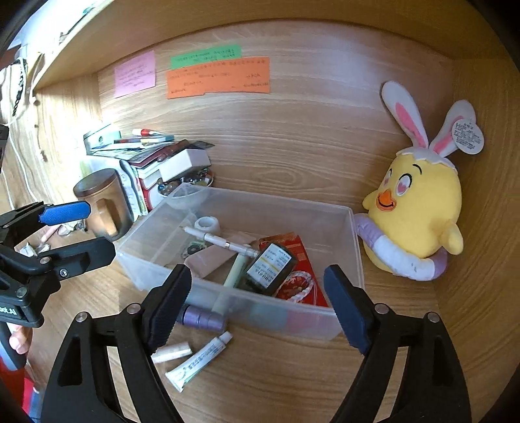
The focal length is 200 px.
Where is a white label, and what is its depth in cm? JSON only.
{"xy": [273, 259], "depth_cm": 20.6}
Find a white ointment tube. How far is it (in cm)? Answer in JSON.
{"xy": [181, 375], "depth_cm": 13.5}
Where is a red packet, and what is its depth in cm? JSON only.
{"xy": [300, 287], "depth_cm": 22.5}
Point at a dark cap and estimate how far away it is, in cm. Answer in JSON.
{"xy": [100, 179], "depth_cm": 25.1}
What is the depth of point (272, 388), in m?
0.139
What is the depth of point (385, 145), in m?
0.267
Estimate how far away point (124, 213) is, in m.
0.307
